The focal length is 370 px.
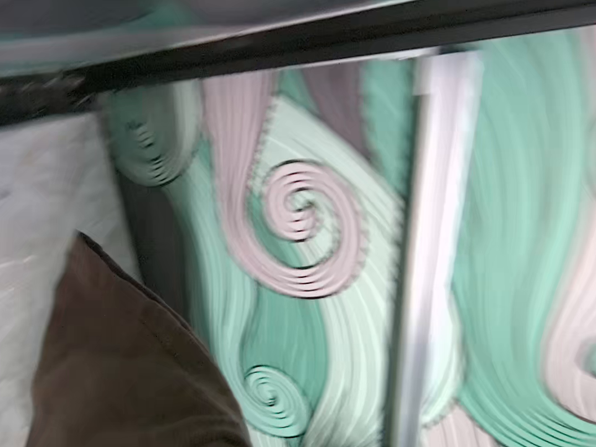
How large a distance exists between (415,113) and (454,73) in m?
0.036

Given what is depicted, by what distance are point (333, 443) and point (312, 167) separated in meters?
0.383

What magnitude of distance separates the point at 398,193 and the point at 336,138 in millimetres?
78

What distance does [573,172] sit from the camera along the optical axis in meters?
0.331

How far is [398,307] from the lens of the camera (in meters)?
0.423

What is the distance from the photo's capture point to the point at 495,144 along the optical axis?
1.118 ft

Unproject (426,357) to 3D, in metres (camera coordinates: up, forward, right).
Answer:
(-0.131, 0.401, 0.128)

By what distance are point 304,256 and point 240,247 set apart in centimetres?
8.6

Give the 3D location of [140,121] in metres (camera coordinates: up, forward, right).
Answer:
(0.121, 0.461, -0.203)

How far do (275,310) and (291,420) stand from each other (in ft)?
0.616

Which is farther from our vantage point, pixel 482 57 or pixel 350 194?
pixel 350 194

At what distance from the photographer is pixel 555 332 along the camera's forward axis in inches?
14.73

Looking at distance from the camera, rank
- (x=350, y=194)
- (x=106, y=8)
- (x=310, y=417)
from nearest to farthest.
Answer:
1. (x=106, y=8)
2. (x=350, y=194)
3. (x=310, y=417)

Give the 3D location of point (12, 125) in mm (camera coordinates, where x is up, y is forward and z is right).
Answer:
(96, 354, -298)

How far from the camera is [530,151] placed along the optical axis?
0.335 metres

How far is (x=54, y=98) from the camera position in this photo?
1.413ft

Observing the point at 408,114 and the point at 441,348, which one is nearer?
the point at 408,114

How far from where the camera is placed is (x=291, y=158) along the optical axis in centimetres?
40.9

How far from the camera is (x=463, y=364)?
1.356 feet

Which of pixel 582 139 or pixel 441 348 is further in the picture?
pixel 441 348

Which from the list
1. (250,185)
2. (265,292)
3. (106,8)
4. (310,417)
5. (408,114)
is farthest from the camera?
(310,417)

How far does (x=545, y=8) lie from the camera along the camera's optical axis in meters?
0.268

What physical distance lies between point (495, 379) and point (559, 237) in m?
0.150
